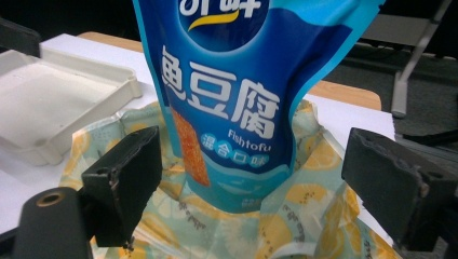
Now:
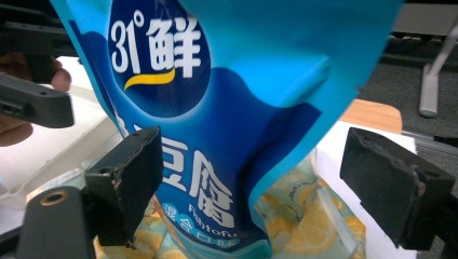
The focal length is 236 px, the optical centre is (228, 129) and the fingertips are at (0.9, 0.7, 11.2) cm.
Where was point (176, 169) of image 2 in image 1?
[222, 99]
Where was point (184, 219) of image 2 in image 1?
[222, 145]
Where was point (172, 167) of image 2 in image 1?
[218, 97]
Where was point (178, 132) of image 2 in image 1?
[231, 64]
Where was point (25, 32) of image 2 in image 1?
out of view
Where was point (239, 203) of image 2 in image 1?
[282, 110]
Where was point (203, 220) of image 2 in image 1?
[244, 137]
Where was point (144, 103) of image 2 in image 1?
[204, 41]
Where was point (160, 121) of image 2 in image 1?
[217, 55]
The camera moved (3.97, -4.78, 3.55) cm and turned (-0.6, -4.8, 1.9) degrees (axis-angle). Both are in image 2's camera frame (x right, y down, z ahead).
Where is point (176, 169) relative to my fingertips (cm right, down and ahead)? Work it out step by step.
Match in image 1: (222, 99)
Lens distortion: small
With the camera's turn undone = (222, 99) rotated by (0.6, 4.8, -1.9) degrees = (241, 96)
Shift in y = 96 - 169 = -73 px
Pixels from centre = 96 - 129 = -33 px
Depth = (focal length · move down - pixels from centre · move ahead) / shift = (236 · (-4.78) - (-33) · 3.55) / (-73) = (-1128.08 - (-117.15)) / (-73) = -1010.93 / (-73) = 13.8 cm
Right of the camera = (x - centre x) · depth / focal length = (176 - 228) · 13.8 / 236 = -3.0 cm
Down from the camera = (y - centre y) · depth / focal length = (169 - 129) · 13.8 / 236 = 2.3 cm
From the fingertips = (right, down, depth) - fingertips = (-3.0, 2.3, 13.8) - (0.9, 0.7, 11.2) = (-3.9, 1.6, 2.6) cm
Between the fingers? no
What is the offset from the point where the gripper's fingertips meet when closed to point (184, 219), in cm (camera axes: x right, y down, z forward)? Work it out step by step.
Match in image 1: (222, 145)
Lens distortion: small
With the camera's turn undone = (222, 145) rotated by (0.6, 4.8, -1.9) degrees = (242, 142)
Shift in y = 142 - 219 = -77 px
Pixels from centre = 142 - 129 = 13 px
Depth = (focal length · move down - pixels from centre · move ahead) / shift = (236 · (-4.78) - 13 · 3.55) / (-77) = (-1128.08 - 46.15) / (-77) = -1174.23 / (-77) = 15.2 cm
Right of the camera = (x - centre x) · depth / focal length = (184 - 228) · 15.2 / 236 = -2.8 cm
Down from the camera = (y - centre y) · depth / focal length = (219 - 129) · 15.2 / 236 = 5.8 cm
From the fingertips = (right, down, depth) - fingertips = (-2.8, 5.8, 15.2) - (0.9, 0.7, 11.2) = (-3.7, 5.1, 4.0) cm
Between the fingers? no
